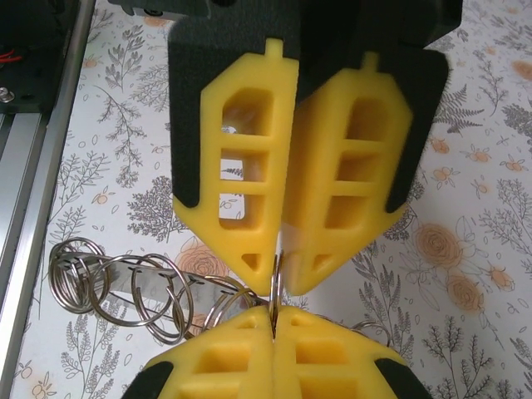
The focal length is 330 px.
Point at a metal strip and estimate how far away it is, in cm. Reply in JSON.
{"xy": [25, 269], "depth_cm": 22.5}
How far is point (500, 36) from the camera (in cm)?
46.7
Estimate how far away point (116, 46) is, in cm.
35.7
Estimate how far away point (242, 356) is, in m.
0.071
